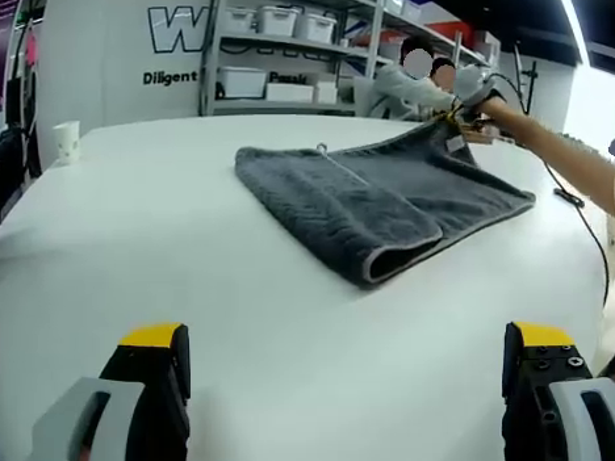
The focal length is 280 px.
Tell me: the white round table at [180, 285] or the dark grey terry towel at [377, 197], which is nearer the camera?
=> the white round table
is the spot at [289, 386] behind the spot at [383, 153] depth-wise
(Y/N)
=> N
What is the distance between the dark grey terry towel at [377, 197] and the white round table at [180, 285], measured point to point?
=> 10.5 inches
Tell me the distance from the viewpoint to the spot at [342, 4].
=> 85.9 inches
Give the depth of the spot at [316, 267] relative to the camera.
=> 9.7 inches
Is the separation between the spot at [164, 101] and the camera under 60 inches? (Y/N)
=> N
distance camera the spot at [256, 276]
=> 9.0 inches
